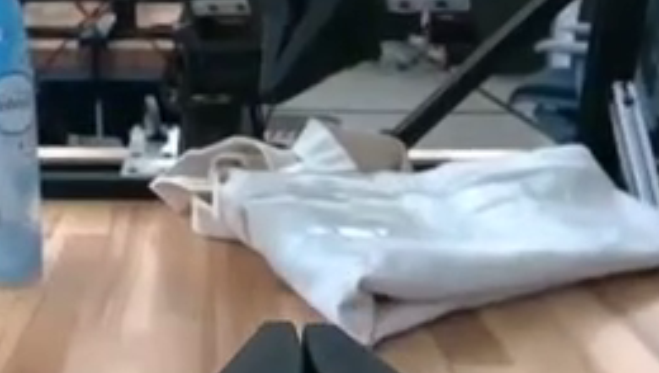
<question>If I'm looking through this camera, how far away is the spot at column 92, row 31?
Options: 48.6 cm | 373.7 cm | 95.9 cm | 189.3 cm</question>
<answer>189.3 cm</answer>
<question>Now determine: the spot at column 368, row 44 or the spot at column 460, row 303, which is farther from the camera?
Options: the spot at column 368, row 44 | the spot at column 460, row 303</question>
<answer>the spot at column 460, row 303</answer>
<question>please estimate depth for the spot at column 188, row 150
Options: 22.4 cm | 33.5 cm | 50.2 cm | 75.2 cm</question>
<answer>75.2 cm</answer>
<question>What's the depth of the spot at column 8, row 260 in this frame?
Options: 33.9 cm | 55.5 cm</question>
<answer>55.5 cm</answer>
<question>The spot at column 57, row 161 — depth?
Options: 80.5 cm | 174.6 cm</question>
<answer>80.5 cm</answer>
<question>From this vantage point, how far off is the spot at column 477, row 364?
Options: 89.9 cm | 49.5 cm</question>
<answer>49.5 cm</answer>
